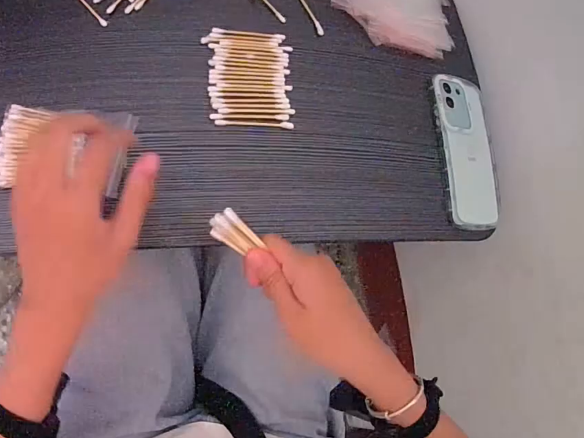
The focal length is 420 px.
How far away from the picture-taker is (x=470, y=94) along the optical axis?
1.475 feet

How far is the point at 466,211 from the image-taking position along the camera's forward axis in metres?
0.423

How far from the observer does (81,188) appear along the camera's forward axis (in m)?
0.222

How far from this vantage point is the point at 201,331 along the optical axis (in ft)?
1.380

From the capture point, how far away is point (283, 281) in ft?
0.955

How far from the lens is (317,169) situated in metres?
0.371

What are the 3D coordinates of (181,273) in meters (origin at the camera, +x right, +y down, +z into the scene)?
(-0.103, 0.051, 0.382)

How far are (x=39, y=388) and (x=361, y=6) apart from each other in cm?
45.3

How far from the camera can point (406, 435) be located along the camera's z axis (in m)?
0.305

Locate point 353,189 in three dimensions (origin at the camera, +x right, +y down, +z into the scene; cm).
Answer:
(5.6, -2.7, 38.0)

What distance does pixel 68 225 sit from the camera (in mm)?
219

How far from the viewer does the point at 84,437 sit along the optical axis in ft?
1.070

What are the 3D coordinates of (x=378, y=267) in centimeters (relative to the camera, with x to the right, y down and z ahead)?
(18.0, 9.3, 84.7)
